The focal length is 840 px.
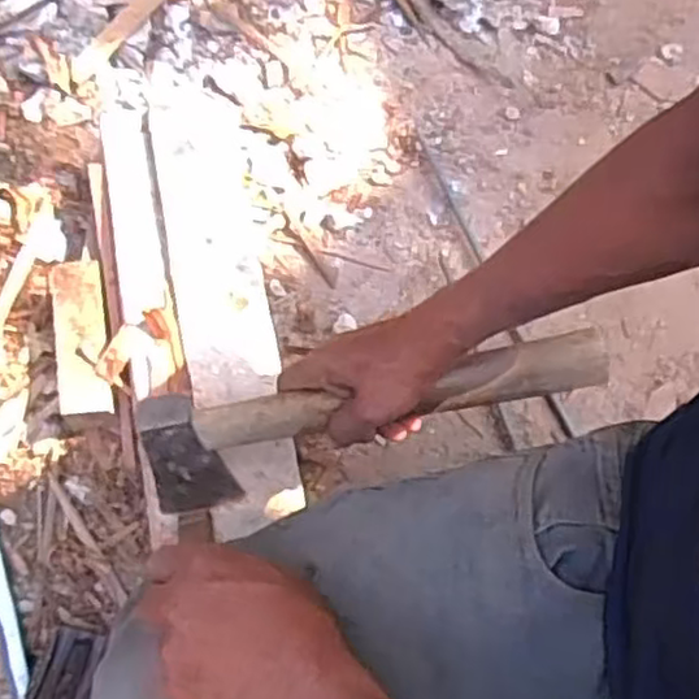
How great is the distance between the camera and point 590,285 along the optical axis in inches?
19.10

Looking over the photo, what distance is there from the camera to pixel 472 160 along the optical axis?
851mm

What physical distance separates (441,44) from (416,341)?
19.07 inches

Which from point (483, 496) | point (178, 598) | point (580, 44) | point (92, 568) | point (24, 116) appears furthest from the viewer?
point (580, 44)

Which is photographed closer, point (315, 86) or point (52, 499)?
point (52, 499)

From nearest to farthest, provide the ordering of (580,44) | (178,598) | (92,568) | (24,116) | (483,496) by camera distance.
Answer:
(178,598) < (483,496) < (92,568) < (24,116) < (580,44)

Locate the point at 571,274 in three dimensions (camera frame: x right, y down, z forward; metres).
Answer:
(0.126, -0.043, 0.481)

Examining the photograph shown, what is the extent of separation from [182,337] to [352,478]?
195mm

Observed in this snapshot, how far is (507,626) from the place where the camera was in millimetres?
430

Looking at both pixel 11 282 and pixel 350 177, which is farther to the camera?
pixel 350 177

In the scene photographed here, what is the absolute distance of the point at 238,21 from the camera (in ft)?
2.833

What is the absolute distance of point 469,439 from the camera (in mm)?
759

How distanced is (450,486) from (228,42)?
0.570 metres

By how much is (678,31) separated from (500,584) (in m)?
0.723

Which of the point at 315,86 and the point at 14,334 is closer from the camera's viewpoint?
the point at 14,334

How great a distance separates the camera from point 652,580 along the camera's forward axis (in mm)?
411

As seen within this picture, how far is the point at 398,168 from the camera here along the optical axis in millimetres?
841

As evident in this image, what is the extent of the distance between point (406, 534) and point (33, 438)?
0.398 metres

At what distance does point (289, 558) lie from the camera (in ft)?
1.585

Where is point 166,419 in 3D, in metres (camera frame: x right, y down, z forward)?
(-0.124, 0.047, 0.564)

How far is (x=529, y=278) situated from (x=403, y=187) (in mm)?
366

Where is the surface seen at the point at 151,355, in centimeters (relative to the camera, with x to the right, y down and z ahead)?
(-16.0, 0.5, 67.2)

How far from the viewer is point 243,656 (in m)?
0.388
